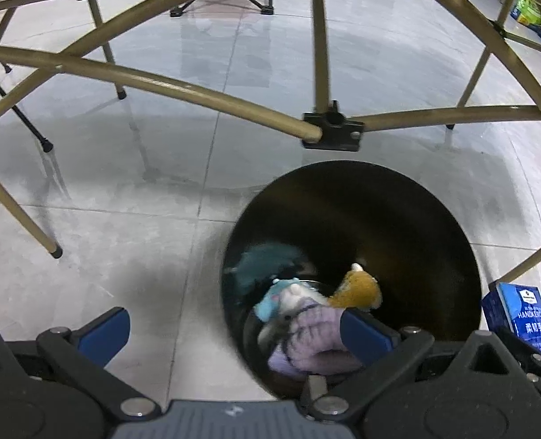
Prompt: At what distance from the camera does the surface at (x=470, y=309) appear?
Response: Approx. 23.7 cm

Prompt: Which is the closer of the two, the surface at (x=0, y=215) or the surface at (x=477, y=196)?
Response: The surface at (x=0, y=215)

Prompt: From the camera, how far is the surface at (x=477, y=191)?
Response: Approx. 64.7 cm

Prompt: Tell me how far into the scene the surface at (x=302, y=271) sits, measured from the camera.
Response: Approx. 45.4 cm

Prompt: What is the depth value of the surface at (x=191, y=261)?
Response: Approx. 52.4 cm

Prompt: How much distance lies between the surface at (x=191, y=261) and the surface at (x=0, y=215), point to point?
Response: Approx. 45.6 cm

Prompt: Would the surface at (x=94, y=116) be more than 160 cm from the camera in this shot?
Response: No

Prompt: Report the point-to-point distance between the surface at (x=477, y=191) and the surface at (x=94, y=116).
Response: Approx. 90.9 cm

